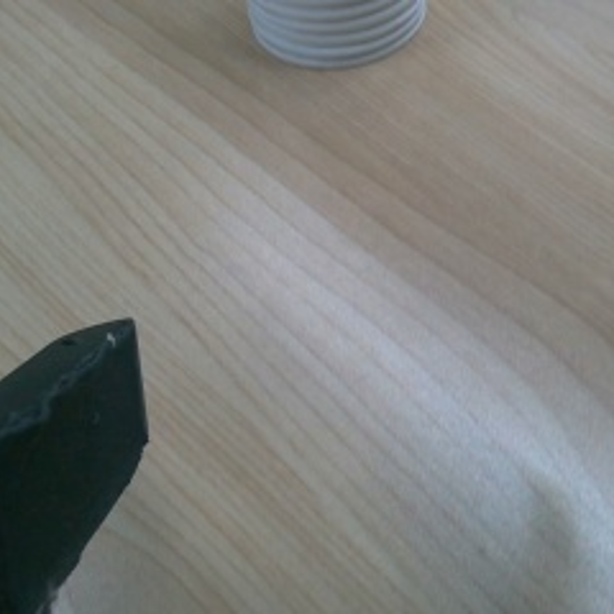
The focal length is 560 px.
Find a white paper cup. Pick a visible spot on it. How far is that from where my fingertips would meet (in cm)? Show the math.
Where the fingertips would meet: at (401, 338), depth ≈ 11.2 cm
White paper cup: at (318, 31), depth ≈ 20.2 cm
Forward = object depth - fingertip depth = 20.2 - 11.2 = 9.0 cm
Right of the fingertips ≈ -2.3 cm
Down from the fingertips ≈ -10.6 cm
Total distance = √(forward² + right² + down²) = √(9.0² + (-2.3)² + (-10.6)²) = 14.1 cm
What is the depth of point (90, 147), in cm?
20.2
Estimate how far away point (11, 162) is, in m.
0.201
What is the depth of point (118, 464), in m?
0.080
